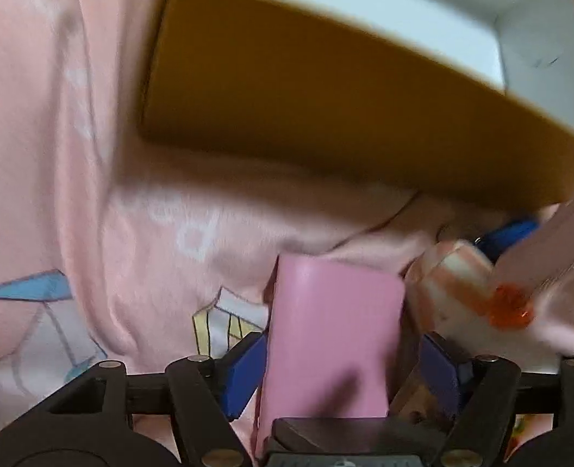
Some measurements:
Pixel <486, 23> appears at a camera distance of 32 centimeters.
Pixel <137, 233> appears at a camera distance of 16 centimeters.
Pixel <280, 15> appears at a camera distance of 10 centimeters.
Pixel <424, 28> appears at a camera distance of 28 centimeters.
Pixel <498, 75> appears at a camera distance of 31 centimeters.
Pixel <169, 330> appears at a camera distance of 16 centimeters.
